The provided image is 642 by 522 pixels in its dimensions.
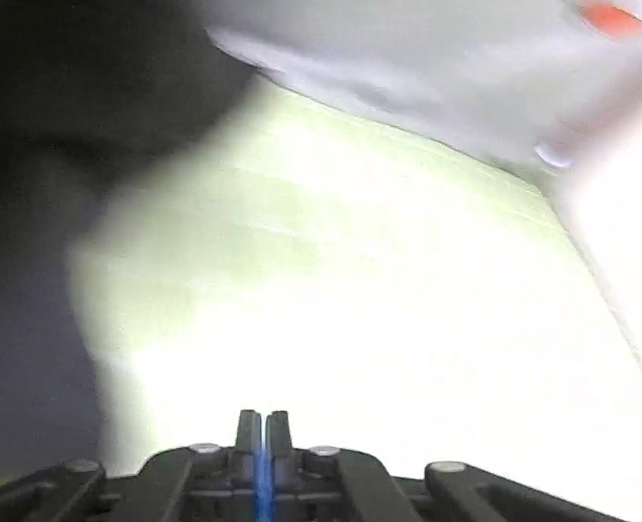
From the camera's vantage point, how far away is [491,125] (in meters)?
0.525

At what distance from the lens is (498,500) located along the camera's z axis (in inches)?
3.19

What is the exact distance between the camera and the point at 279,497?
0.294 feet

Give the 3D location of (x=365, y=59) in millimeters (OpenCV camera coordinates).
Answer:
(40, -167, 452)

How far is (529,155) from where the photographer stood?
56.2 cm

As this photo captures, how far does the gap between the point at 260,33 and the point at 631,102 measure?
39.9 cm

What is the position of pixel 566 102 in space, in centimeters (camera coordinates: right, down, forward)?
(25.0, -15.8, 51.7)

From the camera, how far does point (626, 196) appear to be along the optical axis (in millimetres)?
531

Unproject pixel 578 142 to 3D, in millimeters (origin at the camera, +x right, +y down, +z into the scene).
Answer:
(284, -129, 565)

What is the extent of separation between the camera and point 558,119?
0.535 m

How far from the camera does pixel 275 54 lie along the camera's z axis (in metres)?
0.430

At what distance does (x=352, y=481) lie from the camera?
0.085 metres

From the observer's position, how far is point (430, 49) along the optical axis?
454 millimetres

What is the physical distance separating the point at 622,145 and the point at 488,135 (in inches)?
6.38

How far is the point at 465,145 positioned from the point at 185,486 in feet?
1.650
